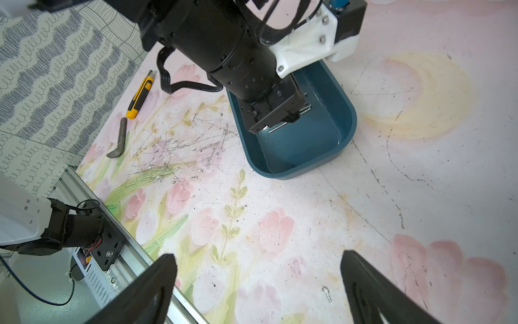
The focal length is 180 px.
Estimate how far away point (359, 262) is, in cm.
8.1
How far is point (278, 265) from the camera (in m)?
0.277
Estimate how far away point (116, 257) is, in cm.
39.6
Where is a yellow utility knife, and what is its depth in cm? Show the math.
Pixel: (135, 105)
Endpoints: (128, 118), (153, 71)
Size in the image = √((153 - 128)² + (118 - 71)²) = 53 px
Actual size ≈ 15.7 cm
Depth = focal length · actual size / size in the image = 180 · 15.7 / 53 = 53.3 cm
